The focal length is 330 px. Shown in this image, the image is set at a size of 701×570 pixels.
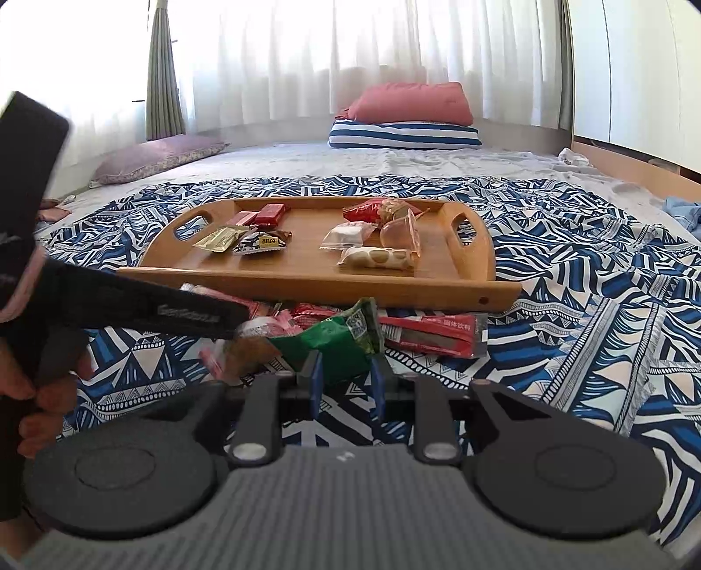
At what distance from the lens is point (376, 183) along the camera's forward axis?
0.64 meters

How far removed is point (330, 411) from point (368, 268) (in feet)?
0.54

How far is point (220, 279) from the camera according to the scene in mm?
266

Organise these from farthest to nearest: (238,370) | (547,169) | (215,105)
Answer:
(215,105) > (547,169) > (238,370)

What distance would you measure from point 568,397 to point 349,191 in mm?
515

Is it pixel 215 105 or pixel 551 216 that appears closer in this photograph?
pixel 551 216

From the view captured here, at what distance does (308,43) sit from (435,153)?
98.3 centimetres

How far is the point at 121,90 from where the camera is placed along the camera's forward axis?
121.7 centimetres

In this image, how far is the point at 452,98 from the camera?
1214 millimetres

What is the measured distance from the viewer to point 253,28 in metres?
1.35

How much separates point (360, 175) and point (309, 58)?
1176mm

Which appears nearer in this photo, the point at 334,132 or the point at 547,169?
the point at 547,169

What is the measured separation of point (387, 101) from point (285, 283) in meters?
1.28

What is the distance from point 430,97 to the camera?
1229 millimetres

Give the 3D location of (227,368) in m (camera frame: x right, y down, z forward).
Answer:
(-0.071, 0.052, 0.179)

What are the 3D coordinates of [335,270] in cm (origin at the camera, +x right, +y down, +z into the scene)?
(-1.1, -0.9, 30.4)

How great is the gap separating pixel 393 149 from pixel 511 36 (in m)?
1.04

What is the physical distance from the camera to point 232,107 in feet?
5.21

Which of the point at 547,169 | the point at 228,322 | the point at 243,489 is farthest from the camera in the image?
the point at 547,169

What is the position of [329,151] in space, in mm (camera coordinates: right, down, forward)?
(-68, -491, 1190)

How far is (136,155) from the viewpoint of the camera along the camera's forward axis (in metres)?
1.21

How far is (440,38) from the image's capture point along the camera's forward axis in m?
1.31

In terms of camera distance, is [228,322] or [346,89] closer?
[228,322]
